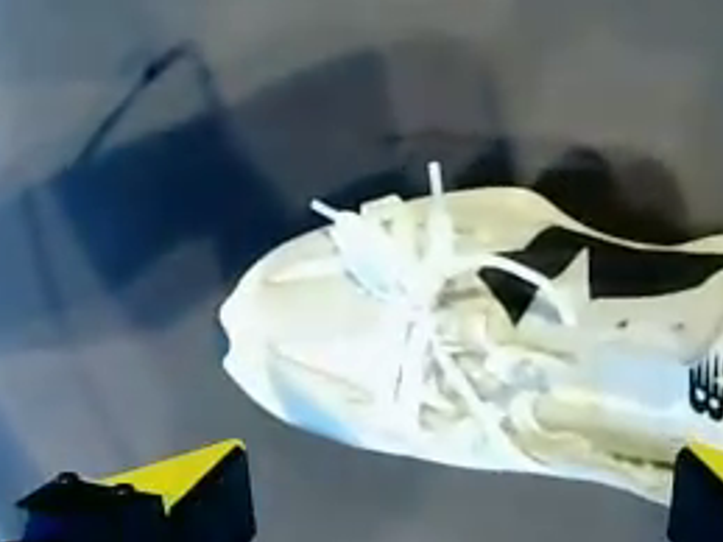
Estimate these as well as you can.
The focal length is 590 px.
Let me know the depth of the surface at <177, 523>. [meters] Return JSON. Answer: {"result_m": 0.084}
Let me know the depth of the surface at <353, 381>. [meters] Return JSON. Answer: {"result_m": 0.212}
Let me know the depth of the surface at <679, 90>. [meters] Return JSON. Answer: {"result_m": 0.227}
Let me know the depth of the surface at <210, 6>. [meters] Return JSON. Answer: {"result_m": 0.289}
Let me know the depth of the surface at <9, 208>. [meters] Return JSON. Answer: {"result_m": 0.347}
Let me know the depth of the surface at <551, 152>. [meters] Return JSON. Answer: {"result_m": 0.247}
